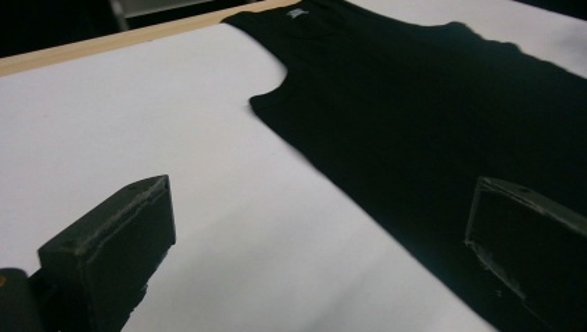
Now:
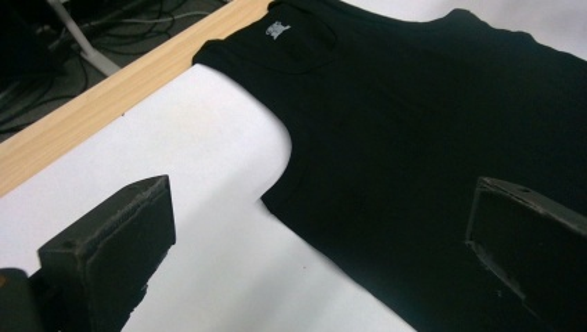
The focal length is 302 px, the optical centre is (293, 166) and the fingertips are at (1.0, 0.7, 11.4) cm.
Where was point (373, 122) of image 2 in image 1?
[363, 74]
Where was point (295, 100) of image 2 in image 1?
[299, 51]
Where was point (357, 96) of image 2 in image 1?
[353, 57]
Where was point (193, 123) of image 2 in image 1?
[207, 54]
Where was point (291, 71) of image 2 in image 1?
[301, 36]
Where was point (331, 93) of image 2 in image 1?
[331, 53]
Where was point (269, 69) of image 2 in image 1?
[283, 32]
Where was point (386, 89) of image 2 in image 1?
[380, 57]
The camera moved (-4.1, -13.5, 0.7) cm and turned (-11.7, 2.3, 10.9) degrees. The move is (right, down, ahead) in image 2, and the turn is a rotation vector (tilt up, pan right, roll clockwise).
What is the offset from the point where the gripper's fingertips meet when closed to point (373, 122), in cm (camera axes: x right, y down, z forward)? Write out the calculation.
Same point in image 1: (363, 74)
Lens distortion: small
With the camera's turn undone = (363, 74) rotated by (11.7, -2.3, -10.9) degrees = (330, -10)
Parallax in y = -10 - 122 = -132 px
Pixels from centre = -10 - 166 = -176 px
Depth = (focal length × move down - pixels from centre × move ahead) / parallax = (302 × (-13.5) - (-176) × 0.7) / (-132) = (-4077 - (-123.2)) / (-132) = -3953.8 / (-132) = 30.0 cm
Right of the camera = (x - centre x) × depth / focal length = (373 - 293) × 30.0 / 302 = 7.9 cm
Down from the camera = (y - centre y) × depth / focal length = (122 - 166) × 30.0 / 302 = -4.4 cm
Offset = (right, down, depth) - fingertips = (7.9, -4.4, 30.0) - (1.0, 0.7, 11.4) = (6.9, -5.1, 18.6) cm
Would closing now pinch that exact spot? no
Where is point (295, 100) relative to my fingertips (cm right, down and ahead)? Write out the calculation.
Same point in image 1: (299, 51)
Lens distortion: small
With the camera's turn undone = (299, 51) rotated by (11.7, -2.3, -10.9) degrees = (256, -24)
Parallax in y = -24 - 100 = -124 px
Pixels from centre = -24 - 166 = -190 px
Depth = (focal length × move down - pixels from centre × move ahead) / parallax = (302 × (-13.5) - (-190) × 0.7) / (-124) = (-4077 - (-133)) / (-124) = -3944 / (-124) = 31.8 cm
Right of the camera = (x - centre x) × depth / focal length = (295 - 293) × 31.8 / 302 = 0.2 cm
Down from the camera = (y - centre y) × depth / focal length = (100 - 166) × 31.8 / 302 = -6.9 cm
Offset = (right, down, depth) - fingertips = (0.2, -6.9, 31.8) - (1.0, 0.7, 11.4) = (-0.8, -7.6, 20.4) cm
Would closing now pinch that exact spot? no
